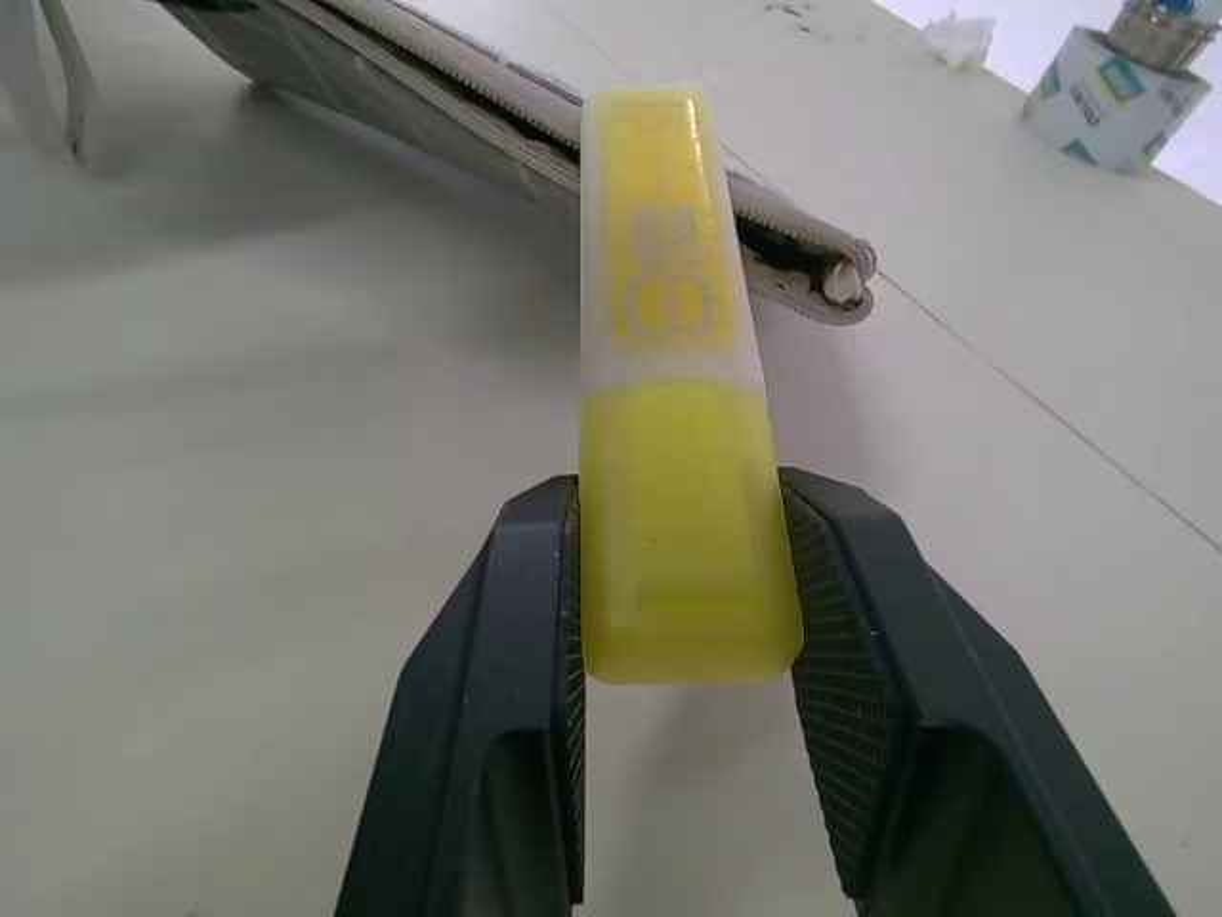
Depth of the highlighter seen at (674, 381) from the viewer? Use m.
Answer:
Approx. 0.10 metres.
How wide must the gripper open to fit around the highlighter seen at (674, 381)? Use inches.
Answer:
Approx. 1 inch.
